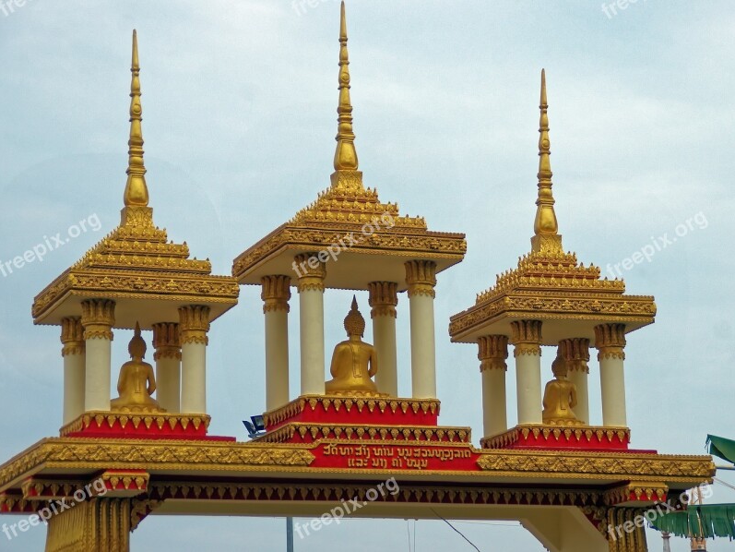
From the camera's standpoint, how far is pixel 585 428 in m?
36.4

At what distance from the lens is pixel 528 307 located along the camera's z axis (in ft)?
120

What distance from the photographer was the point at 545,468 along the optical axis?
34.8 meters

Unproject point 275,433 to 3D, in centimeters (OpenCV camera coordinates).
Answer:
(-165, 282, 3425)

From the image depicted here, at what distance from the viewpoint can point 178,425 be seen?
33.3 meters

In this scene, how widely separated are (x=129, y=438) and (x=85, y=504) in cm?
134

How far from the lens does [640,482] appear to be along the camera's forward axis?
3547cm

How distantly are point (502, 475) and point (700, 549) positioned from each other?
19669mm

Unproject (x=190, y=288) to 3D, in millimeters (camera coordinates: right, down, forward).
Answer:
(-3131, 220, 33780)

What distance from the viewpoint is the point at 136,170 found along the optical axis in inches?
1403

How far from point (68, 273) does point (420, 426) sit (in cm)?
679

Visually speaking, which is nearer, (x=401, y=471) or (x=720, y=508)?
(x=401, y=471)

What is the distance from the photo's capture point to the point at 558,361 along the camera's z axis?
38.7 meters

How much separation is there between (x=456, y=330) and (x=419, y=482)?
5.15 metres

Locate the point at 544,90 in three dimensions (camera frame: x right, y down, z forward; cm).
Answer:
(371, -387, 4000)

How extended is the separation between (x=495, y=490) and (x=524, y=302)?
12.0 ft

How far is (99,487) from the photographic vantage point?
31.8 metres

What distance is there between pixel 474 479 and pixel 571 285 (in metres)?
4.75

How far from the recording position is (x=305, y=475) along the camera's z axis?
33.5 metres
